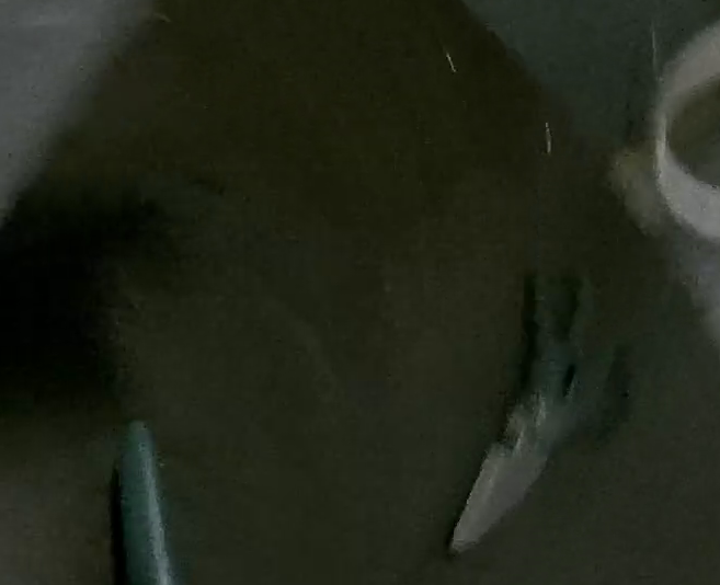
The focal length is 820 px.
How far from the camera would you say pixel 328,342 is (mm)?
Its depth is about 306 millimetres.
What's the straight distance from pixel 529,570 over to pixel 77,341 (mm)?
They're about 205 millimetres apart.
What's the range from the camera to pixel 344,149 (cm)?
The camera is 38.9 centimetres from pixel 344,149.
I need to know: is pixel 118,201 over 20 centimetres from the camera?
yes
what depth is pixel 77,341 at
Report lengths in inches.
Maybe 9.1 inches.
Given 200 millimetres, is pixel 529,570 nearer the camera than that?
no
